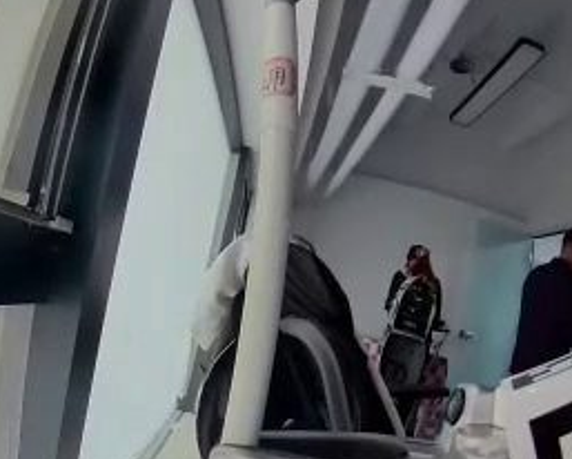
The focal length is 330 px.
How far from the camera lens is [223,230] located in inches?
77.75

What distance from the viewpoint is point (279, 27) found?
0.741 feet

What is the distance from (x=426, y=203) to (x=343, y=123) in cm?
204.3

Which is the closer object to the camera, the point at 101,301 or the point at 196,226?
the point at 101,301

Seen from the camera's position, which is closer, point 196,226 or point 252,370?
point 252,370

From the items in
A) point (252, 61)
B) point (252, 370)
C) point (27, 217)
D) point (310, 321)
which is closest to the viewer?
point (252, 370)

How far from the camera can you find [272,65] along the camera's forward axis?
218 millimetres

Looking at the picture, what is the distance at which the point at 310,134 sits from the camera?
2292mm

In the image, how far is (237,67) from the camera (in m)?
1.320

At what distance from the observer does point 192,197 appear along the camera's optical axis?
125.9cm

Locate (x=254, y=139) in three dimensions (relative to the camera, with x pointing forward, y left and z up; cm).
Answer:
(192.8, 15.4, 49.8)

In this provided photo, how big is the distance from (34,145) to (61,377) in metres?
0.276

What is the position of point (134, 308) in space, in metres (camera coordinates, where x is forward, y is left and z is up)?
(0.778, 0.373, -0.197)

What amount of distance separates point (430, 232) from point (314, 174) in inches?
60.65

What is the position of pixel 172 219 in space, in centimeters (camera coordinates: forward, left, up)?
(101.9, 34.2, 3.9)

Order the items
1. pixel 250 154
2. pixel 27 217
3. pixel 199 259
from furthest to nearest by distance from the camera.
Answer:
pixel 250 154
pixel 199 259
pixel 27 217

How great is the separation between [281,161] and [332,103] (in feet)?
5.993

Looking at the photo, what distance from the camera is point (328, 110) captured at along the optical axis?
1.994 m

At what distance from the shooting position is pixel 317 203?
3462 mm

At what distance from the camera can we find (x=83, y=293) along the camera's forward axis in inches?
12.61

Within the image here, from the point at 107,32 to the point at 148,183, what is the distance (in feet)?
1.447

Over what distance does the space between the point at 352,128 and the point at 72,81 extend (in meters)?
2.010

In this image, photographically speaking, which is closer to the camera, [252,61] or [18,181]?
[18,181]
